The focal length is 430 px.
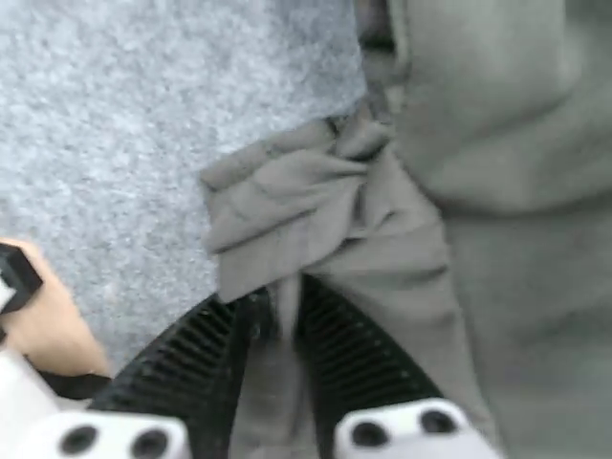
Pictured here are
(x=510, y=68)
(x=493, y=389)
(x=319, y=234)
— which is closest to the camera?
(x=510, y=68)

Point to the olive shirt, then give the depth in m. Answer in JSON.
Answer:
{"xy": [497, 191], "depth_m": 0.100}

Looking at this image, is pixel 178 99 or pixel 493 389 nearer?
pixel 178 99

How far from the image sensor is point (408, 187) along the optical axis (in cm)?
10.2

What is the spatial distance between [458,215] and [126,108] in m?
0.082

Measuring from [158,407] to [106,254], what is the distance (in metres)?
0.054

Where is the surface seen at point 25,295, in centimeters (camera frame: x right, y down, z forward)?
(-8.0, 2.1, 12.8)

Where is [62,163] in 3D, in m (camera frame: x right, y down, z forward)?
(-0.059, -0.015, 0.108)

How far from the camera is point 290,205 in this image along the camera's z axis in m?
0.105

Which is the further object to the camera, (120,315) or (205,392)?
(120,315)

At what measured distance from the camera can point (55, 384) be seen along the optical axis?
144 mm

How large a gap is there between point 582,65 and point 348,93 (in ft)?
0.152

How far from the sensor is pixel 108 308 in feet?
0.423

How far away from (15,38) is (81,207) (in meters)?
0.041

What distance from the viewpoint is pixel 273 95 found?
0.096 meters

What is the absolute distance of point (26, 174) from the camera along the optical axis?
0.360 ft

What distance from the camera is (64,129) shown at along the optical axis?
0.340ft

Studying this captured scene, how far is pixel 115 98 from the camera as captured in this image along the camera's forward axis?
99 millimetres
